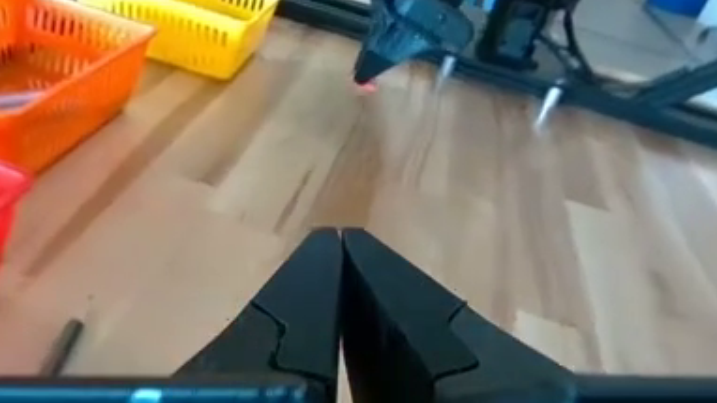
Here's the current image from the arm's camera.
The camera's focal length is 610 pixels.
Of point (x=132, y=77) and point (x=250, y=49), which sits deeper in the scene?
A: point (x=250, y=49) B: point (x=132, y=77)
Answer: A
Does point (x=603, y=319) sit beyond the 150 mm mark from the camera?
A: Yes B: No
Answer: A
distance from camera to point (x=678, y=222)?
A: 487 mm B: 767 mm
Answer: A
